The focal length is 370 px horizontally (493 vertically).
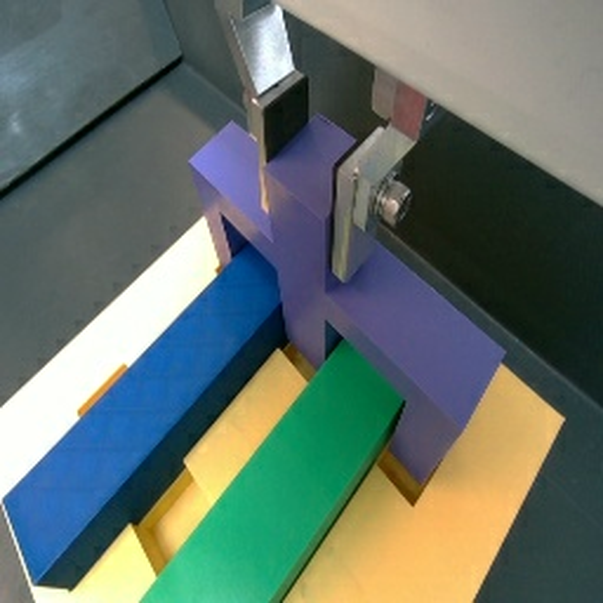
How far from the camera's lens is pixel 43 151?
38.5 centimetres

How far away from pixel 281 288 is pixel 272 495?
0.07 meters

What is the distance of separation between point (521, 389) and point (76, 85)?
46.3cm

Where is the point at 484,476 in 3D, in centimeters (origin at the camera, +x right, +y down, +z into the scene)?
(9.4, 6.5, 18.0)

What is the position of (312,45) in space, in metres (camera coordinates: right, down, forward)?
(0.014, -0.155, 0.295)

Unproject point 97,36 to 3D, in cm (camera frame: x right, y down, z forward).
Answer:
(-21.9, -22.1, 40.4)

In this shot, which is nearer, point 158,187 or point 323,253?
point 323,253

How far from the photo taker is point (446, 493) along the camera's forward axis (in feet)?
0.59

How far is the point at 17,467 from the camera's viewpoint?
7.83 inches

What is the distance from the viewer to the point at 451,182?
0.26m

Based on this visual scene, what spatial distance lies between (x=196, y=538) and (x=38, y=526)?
0.233 ft

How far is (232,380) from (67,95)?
35.0 centimetres

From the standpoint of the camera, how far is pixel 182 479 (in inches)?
8.03

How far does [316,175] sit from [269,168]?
0.02 meters

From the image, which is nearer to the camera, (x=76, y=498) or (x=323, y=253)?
(x=323, y=253)

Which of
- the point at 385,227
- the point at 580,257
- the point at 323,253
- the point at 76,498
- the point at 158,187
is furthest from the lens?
the point at 158,187

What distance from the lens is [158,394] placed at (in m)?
0.18

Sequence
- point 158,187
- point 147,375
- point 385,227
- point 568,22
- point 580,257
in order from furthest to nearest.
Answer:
1. point 158,187
2. point 385,227
3. point 580,257
4. point 147,375
5. point 568,22

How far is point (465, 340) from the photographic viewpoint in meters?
0.14

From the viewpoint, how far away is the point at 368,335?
0.469 ft

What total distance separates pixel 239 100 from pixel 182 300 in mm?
227

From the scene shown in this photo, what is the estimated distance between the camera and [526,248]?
0.23 metres
